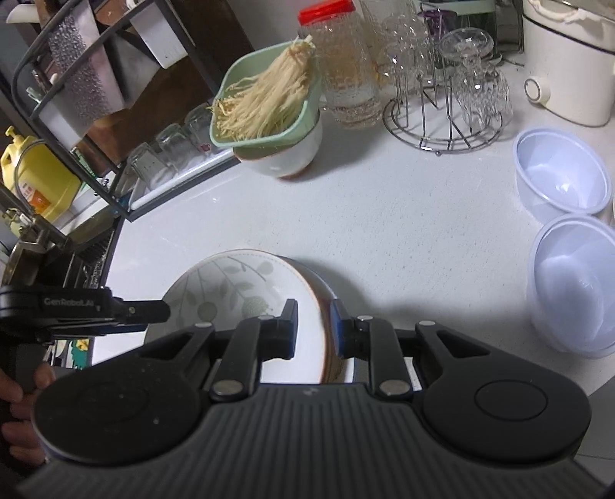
the spot at pixel x=131, y=101 observed depth (mm): 325
the white bowl at x=283, y=154 distance to camera (mm): 296
pixel of the red-lidded jar: x=342, y=61
range the spot at pixel x=352, y=100 to the spot at pixel x=111, y=111 (mm): 354
